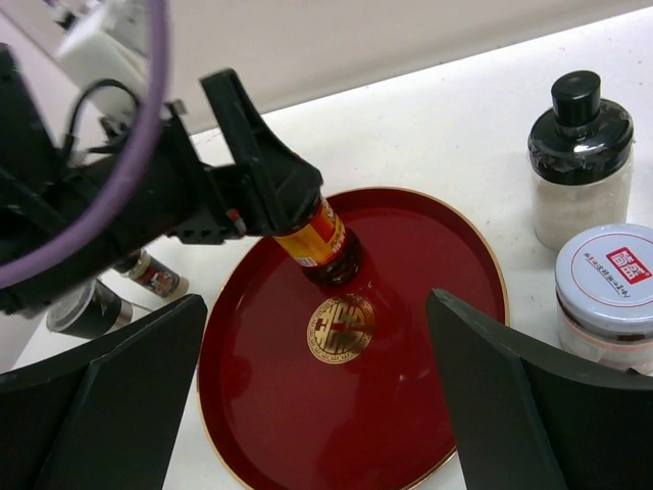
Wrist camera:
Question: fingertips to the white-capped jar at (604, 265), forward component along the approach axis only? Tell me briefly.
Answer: About 4.9 cm.

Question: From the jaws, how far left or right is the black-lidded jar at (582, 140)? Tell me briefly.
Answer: It's 16.1 cm right.

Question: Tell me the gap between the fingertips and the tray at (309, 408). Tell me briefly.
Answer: That's about 23.2 cm.

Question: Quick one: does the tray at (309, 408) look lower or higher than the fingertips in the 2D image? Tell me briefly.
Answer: The tray at (309, 408) is lower in the 2D image.

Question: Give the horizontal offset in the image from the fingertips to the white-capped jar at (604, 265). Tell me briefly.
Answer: Estimate: 15.5 cm right.

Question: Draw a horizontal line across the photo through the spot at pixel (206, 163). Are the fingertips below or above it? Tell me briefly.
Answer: In the photo, the fingertips are below the spot at pixel (206, 163).

